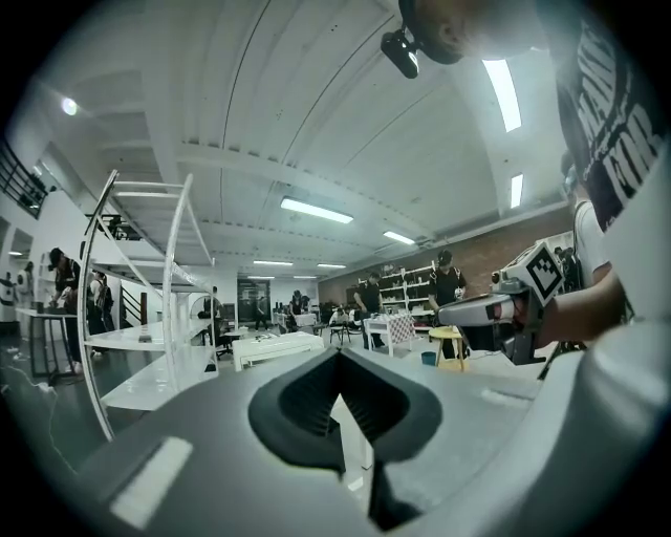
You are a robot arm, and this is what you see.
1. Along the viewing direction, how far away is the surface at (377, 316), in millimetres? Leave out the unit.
3123
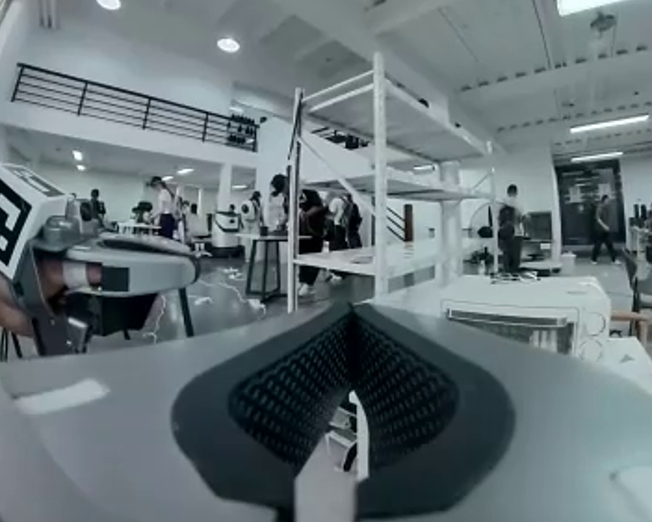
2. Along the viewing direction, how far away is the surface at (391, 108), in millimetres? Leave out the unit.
1311
